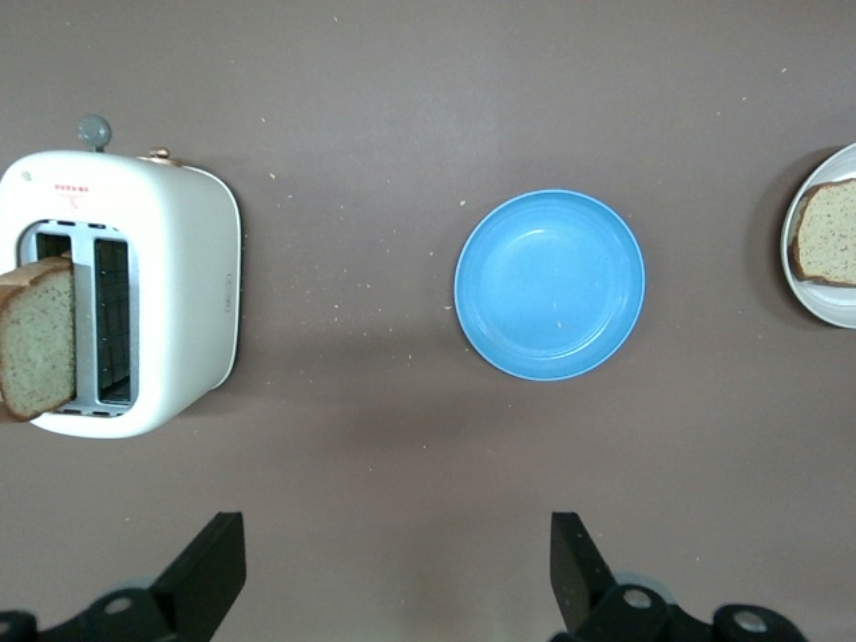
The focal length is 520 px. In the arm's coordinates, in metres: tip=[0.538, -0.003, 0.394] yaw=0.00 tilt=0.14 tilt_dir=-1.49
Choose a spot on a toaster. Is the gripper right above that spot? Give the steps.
Toaster: at (147, 226)
Going straight down, the gripper lands at: (418, 301)
Offset right in the image: about -0.195 m
Offset up in the image: about 0.090 m
Image right, in the arm's axes = (cos(yaw), sin(yaw)) = (cos(0.00), sin(0.00)) = (1.000, 0.000)
Image up, in the arm's axes = (-sin(yaw), cos(yaw)) = (0.000, 1.000)
Move = offset right * image right + offset up * image up = -0.195 * (1.000, 0.000) + 0.090 * (0.000, 1.000) = (-0.195, 0.090) m
New position = tip + move = (0.538, -0.003) + (-0.195, 0.090) = (0.343, 0.087) m
Length of the move = sqrt((-0.195)^2 + 0.090^2) = 0.215 m
Lined up (within 0.02 m)? 0.215 >= 0.02, so no
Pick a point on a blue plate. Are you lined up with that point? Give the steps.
Blue plate: at (551, 268)
Going straight down, the gripper lands at: (418, 301)
Offset right in the image: about 0.142 m
Offset up in the image: about 0.033 m
Image right, in the arm's axes = (cos(yaw), sin(yaw)) = (cos(0.00), sin(0.00)) = (1.000, 0.000)
Image up, in the arm's axes = (-sin(yaw), cos(yaw)) = (0.000, 1.000)
Move = offset right * image right + offset up * image up = 0.142 * (1.000, 0.000) + 0.033 * (0.000, 1.000) = (0.142, 0.033) m
New position = tip + move = (0.538, -0.003) + (0.142, 0.033) = (0.680, 0.030) m
Length of the move = sqrt(0.142^2 + 0.033^2) = 0.146 m
Lined up (within 0.02 m)? 0.146 >= 0.02, so no
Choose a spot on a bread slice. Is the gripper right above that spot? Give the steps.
Bread slice: at (36, 293)
Going straight down, the gripper lands at: (418, 301)
Offset right in the image: about -0.258 m
Offset up in the image: about 0.048 m
Image right, in the arm's axes = (cos(yaw), sin(yaw)) = (cos(0.00), sin(0.00)) = (1.000, 0.000)
Image up, in the arm's axes = (-sin(yaw), cos(yaw)) = (0.000, 1.000)
Move = offset right * image right + offset up * image up = -0.258 * (1.000, 0.000) + 0.048 * (0.000, 1.000) = (-0.258, 0.048) m
New position = tip + move = (0.538, -0.003) + (-0.258, 0.048) = (0.280, 0.045) m
Length of the move = sqrt((-0.258)^2 + 0.048^2) = 0.262 m
Lined up (within 0.02 m)? 0.262 >= 0.02, so no
